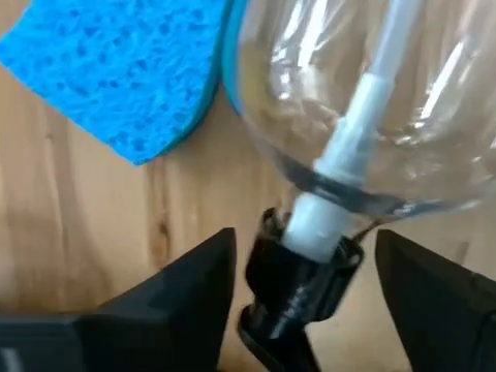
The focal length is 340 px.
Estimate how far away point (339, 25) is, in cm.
10.5
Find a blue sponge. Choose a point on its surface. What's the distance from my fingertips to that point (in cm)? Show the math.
Where the fingertips would meet: pixel (312, 247), depth ≈ 11.0 cm
Blue sponge: pixel (117, 58), depth ≈ 10.8 cm
Ahead = object depth − fingertip depth = 10.8 − 11.0 = -0.2 cm
Right of the fingertips ≈ -6.4 cm
Down from the fingertips ≈ -6.1 cm
Distance = √(ahead² + right² + down²) = √((-0.2)² + (-6.4)² + (-6.1)²) = 8.8 cm
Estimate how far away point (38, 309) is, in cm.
16.8
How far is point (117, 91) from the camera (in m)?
0.112
